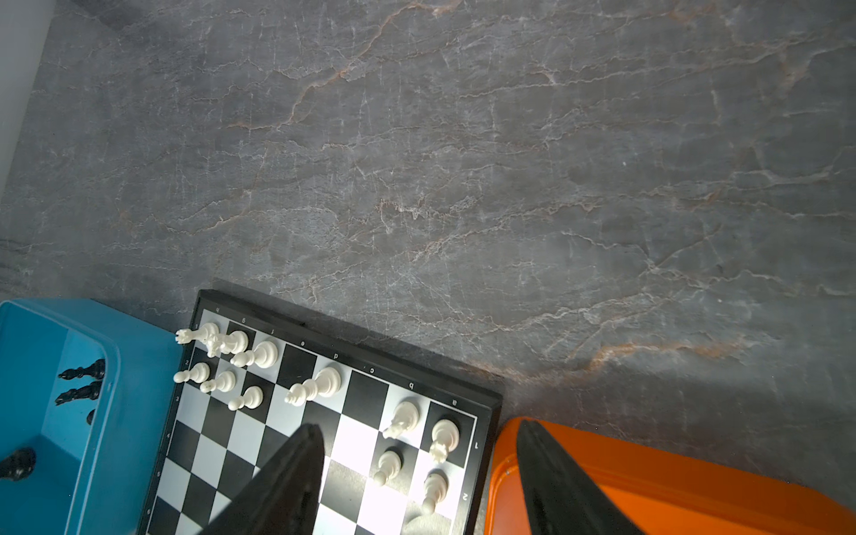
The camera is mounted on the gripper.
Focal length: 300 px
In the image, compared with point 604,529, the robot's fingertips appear higher.
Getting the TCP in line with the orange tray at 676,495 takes 12 cm right and 6 cm down.
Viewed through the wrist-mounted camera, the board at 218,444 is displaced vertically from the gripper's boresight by 15 cm down.
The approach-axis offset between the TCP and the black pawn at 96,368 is 18 cm.
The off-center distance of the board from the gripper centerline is 17 cm left.
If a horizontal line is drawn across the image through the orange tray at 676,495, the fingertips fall above it.
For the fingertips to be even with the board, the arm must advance 10 cm.
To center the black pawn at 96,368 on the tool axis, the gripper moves 34 cm left and 14 cm down.
